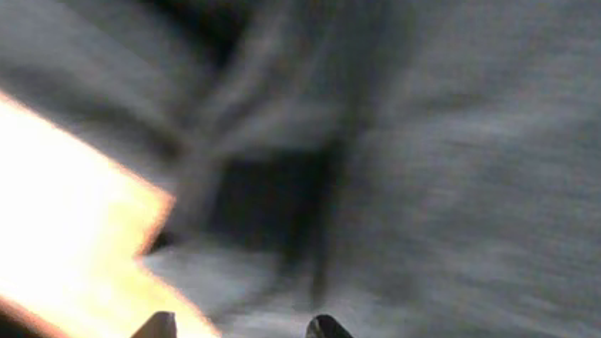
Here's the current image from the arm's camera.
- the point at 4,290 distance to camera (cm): 22.8
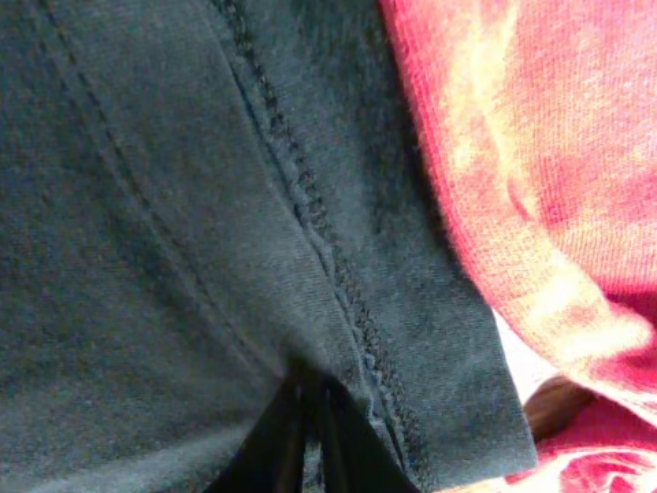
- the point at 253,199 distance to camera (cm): 7.3
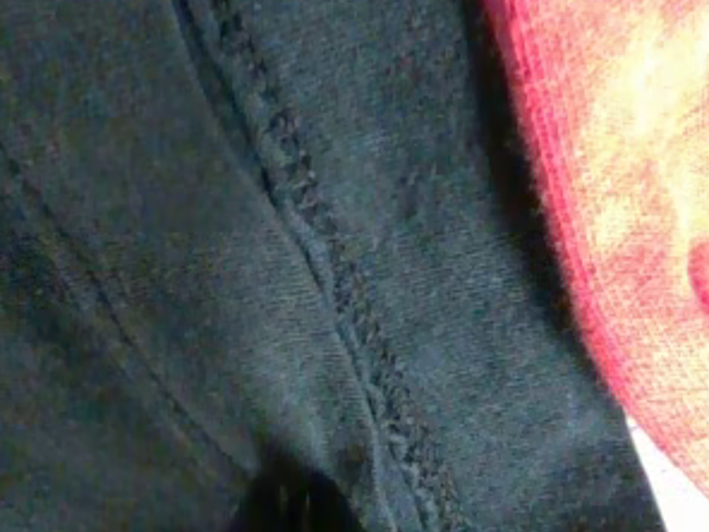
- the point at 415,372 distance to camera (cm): 8.3
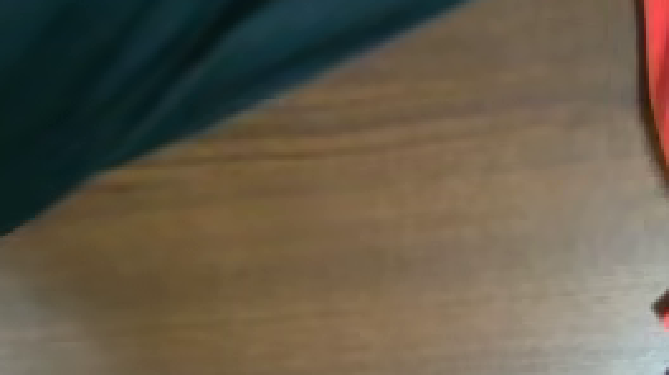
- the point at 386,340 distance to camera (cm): 36.9
